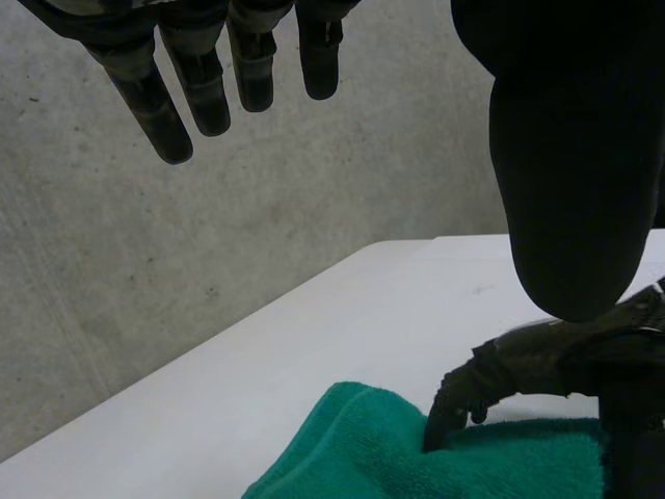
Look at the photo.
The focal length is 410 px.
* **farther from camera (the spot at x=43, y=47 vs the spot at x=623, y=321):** the spot at x=43, y=47
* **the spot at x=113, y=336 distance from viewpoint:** 24.0 inches
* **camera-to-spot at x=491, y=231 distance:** 57.8 inches
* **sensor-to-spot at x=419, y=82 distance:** 45.4 inches
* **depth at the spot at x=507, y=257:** 26.1 inches
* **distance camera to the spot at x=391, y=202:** 42.0 inches
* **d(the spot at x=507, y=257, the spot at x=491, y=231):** 33.8 inches
